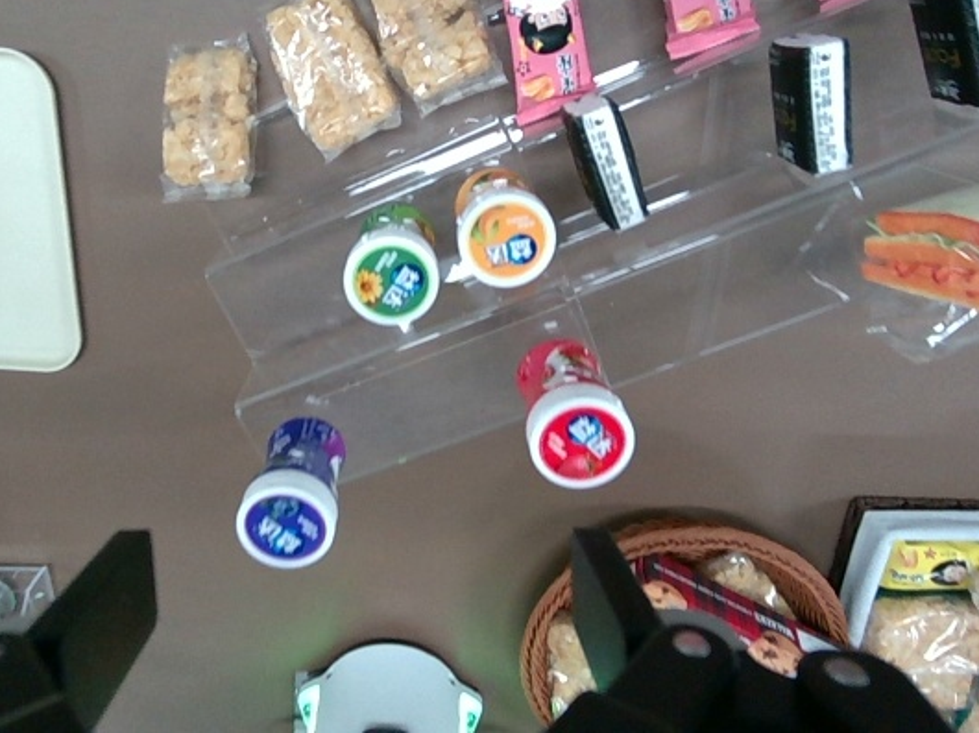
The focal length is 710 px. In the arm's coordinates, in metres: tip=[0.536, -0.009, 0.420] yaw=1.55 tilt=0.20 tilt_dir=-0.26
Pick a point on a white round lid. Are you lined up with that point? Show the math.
White round lid: at (392, 261)
Spot straight below the gripper: (419, 235)
Error right in the picture ≈ -0.015 m
Error up in the picture ≈ -0.013 m
Picture right, in the arm's axes = (cos(yaw), sin(yaw)) = (cos(1.55), sin(1.55)) = (0.021, 1.000)
Picture up, in the arm's axes = (-sin(yaw), cos(yaw)) = (-1.000, 0.021)
Move = error right × picture right + error up × picture up = -0.015 × (0.021, 1.000) + (-0.013) × (-1.000, 0.021) = (0.013, -0.015) m
New position = tip + move = (0.536, -0.009) + (0.013, -0.015) = (0.549, -0.024) m
Distance to move = √(0.013² + (-0.015)²) = 0.01985 m
Lined up (within 0.02 m)? 0.01985 < 0.02, so yes
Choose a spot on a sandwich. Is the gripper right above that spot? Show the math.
Sandwich: at (930, 248)
Spot straight below the gripper: (419, 235)
Error right in the picture ≈ 0.273 m
Error up in the picture ≈ -0.006 m
Picture right, in the arm's axes = (cos(yaw), sin(yaw)) = (cos(1.55), sin(1.55)) = (0.021, 1.000)
Picture up, in the arm's axes = (-sin(yaw), cos(yaw)) = (-1.000, 0.021)
Move = error right × picture right + error up × picture up = 0.273 × (0.021, 1.000) + (-0.006) × (-1.000, 0.021) = (0.012, 0.273) m
New position = tip + move = (0.536, -0.009) + (0.012, 0.273) = (0.548, 0.264) m
Distance to move = √(0.012² + 0.273²) = 0.273 m
Lined up (within 0.02 m)? 0.273 ≥ 0.02, so no
